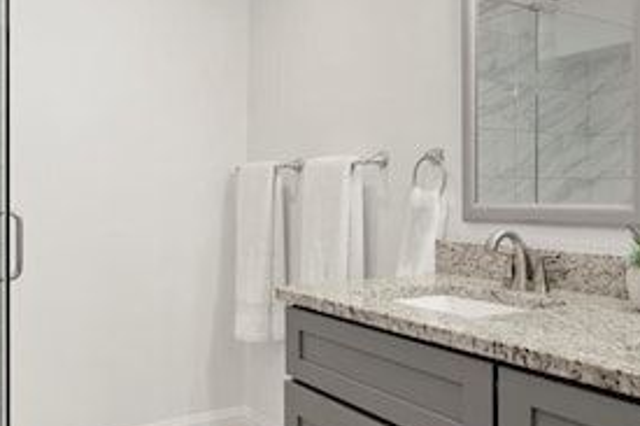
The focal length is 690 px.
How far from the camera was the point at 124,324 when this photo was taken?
3.09 m

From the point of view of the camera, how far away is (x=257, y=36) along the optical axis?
3.24m

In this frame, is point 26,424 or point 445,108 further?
point 26,424

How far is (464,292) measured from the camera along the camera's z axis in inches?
70.2

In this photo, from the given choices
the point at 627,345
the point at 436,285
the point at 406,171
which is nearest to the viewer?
the point at 627,345

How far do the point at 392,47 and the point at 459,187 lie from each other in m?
0.59

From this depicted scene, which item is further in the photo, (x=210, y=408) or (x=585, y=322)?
(x=210, y=408)

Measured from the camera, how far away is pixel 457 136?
6.67 feet

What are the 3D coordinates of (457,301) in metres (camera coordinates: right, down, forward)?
(0.36, 0.23, 1.77)

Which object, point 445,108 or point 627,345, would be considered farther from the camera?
point 445,108

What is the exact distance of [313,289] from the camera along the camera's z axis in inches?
67.2

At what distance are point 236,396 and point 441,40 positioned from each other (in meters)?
2.01

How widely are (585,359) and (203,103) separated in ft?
8.41

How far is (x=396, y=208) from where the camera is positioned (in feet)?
7.62

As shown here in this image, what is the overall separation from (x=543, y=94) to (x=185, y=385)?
2165mm

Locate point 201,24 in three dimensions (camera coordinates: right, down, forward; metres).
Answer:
(-0.51, -0.85, 3.22)

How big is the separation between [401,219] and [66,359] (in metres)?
1.56

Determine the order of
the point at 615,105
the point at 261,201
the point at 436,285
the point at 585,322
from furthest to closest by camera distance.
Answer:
the point at 261,201 > the point at 436,285 > the point at 615,105 > the point at 585,322

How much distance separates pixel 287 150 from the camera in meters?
2.96

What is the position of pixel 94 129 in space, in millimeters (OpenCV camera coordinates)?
(-905, -345, 3013)

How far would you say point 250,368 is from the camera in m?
3.30

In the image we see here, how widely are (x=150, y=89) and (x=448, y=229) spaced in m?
1.63

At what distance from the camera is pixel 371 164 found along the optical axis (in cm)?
239
